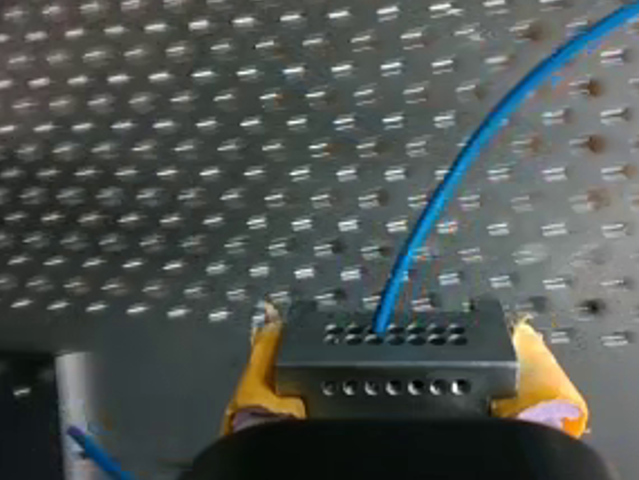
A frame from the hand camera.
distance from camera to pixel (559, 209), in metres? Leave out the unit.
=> 0.239
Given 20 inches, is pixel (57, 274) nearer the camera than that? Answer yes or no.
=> Yes
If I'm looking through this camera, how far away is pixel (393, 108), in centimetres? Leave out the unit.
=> 25.8
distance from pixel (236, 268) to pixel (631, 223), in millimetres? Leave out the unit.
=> 156
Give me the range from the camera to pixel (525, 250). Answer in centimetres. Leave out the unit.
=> 24.4
